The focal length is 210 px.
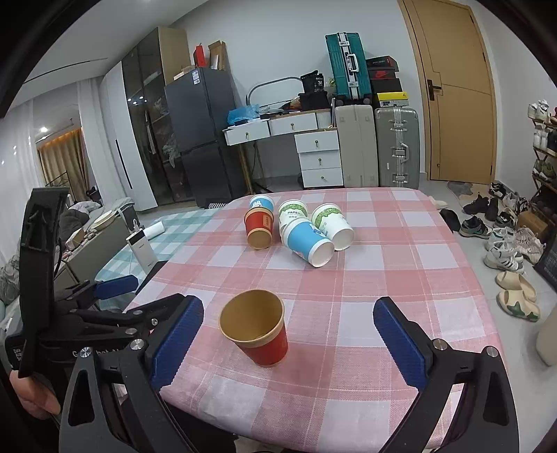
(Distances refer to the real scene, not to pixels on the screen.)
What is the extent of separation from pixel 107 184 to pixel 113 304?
8.572 ft

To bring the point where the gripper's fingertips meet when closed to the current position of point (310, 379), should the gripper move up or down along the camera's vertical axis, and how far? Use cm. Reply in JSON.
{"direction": "down", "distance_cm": 12.8}

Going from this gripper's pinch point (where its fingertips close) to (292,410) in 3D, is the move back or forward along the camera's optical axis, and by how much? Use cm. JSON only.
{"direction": "forward", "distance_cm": 5.5}

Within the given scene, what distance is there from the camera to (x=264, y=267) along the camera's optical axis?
16.43 inches

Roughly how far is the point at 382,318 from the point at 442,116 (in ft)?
7.846

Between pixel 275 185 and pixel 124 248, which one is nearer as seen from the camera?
pixel 124 248

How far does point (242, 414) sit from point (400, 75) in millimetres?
2425

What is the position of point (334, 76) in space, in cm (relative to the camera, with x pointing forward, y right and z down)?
(128.8, 36.8, -129.6)

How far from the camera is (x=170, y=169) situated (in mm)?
2189

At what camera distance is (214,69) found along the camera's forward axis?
1528 millimetres

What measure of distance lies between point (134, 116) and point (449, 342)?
10.579 ft

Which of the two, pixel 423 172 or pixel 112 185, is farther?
pixel 112 185

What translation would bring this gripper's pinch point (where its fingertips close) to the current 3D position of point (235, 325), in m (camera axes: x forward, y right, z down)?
(0.108, -0.064, 0.064)

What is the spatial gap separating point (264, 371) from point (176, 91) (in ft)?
7.666

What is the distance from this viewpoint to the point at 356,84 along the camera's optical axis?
124.6 cm

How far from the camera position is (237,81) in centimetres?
180.2

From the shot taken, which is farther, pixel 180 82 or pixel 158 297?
pixel 180 82

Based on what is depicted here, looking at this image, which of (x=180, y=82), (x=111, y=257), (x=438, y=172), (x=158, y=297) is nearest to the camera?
(x=158, y=297)

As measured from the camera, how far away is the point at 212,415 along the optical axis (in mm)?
182

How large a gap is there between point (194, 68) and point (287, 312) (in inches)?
85.56

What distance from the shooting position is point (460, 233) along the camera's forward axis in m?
1.026

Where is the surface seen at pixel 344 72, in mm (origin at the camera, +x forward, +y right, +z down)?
(1222, 433, -1293)

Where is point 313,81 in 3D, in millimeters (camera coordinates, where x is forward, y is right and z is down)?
(1322, 205, -1253)

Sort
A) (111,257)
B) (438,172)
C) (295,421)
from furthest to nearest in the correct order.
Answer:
(438,172), (111,257), (295,421)

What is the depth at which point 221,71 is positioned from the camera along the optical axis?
162.2cm

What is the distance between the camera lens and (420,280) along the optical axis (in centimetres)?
30.4

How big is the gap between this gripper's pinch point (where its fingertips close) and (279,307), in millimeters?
106
